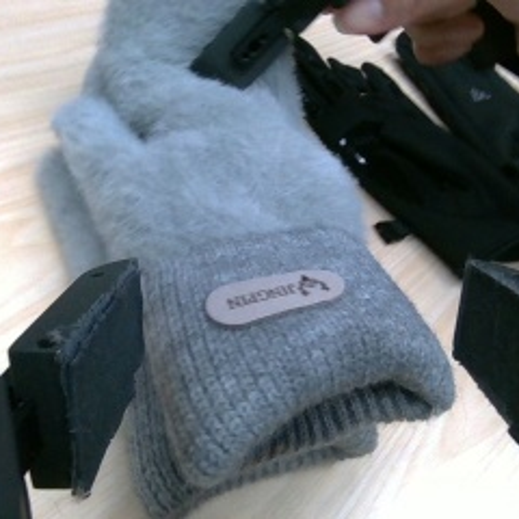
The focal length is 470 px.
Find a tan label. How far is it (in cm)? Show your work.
Location: (245, 301)
Opposite edges: (209, 311), (341, 278)
Apparent size = √((341 - 209)² + (311 - 278)²) = 136 px
True size ≈ 4.0 cm
Depth = focal length · true size / apparent size = 470 · 4.0 / 136 = 13.8 cm
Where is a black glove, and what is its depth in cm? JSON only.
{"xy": [453, 200], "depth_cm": 26.5}
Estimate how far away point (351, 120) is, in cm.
29.1
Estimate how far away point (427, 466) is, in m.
0.181
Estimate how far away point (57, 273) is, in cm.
19.3
